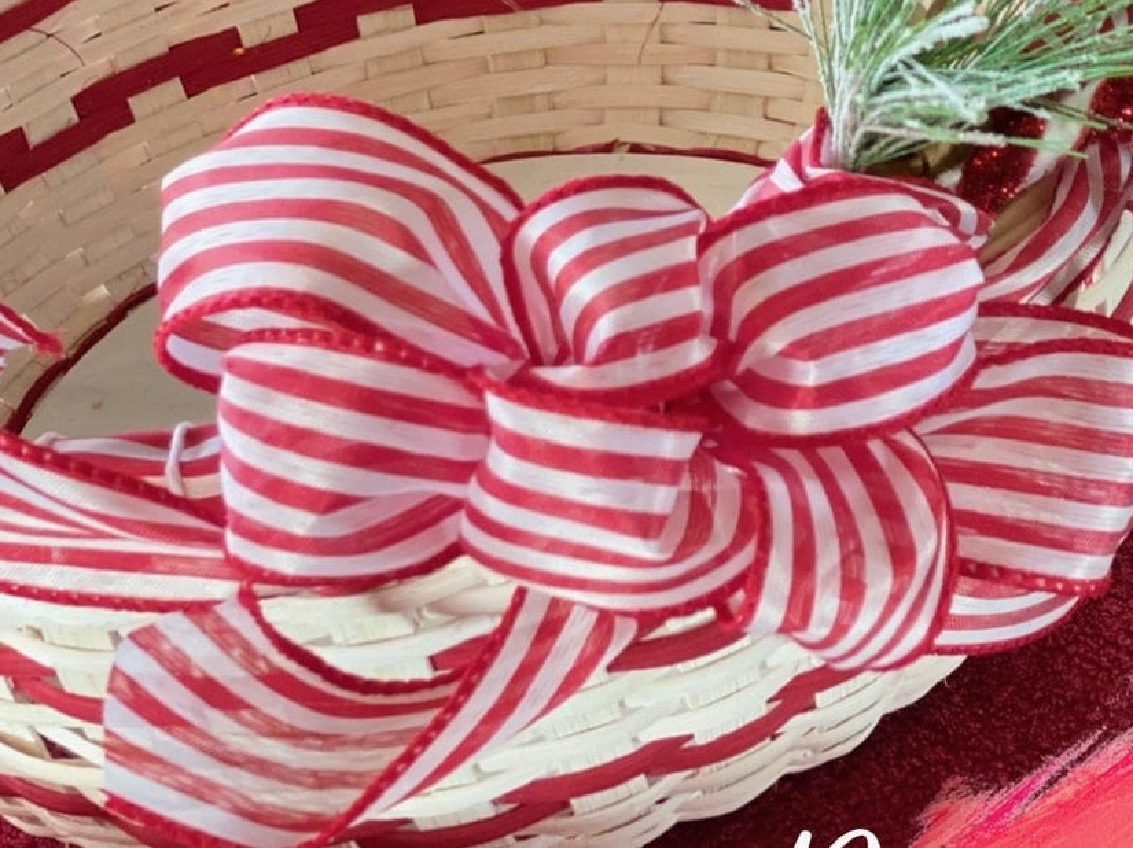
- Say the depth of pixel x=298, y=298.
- 69.9 centimetres.
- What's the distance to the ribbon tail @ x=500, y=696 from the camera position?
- 72.1 centimetres.
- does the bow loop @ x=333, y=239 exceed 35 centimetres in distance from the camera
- Yep.
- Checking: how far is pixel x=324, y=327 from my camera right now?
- 70.2 centimetres.
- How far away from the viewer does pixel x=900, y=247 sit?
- 71.3 centimetres.
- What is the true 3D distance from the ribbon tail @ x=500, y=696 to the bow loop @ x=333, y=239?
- 11.5 centimetres.
